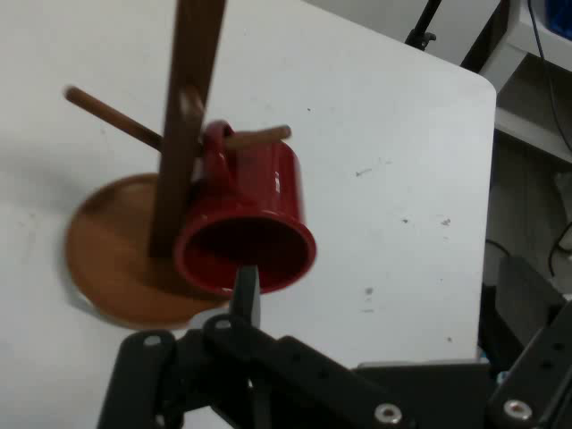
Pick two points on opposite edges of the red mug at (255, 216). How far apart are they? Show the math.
Physical size ~ 8.4 cm
Edge pixels: (190, 200), (308, 230)
Apparent size = sqrt((308 - 190)**2 + (230 - 200)**2) = 122 px
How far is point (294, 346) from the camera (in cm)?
12.1
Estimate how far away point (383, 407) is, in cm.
9.6
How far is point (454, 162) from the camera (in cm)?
63.2
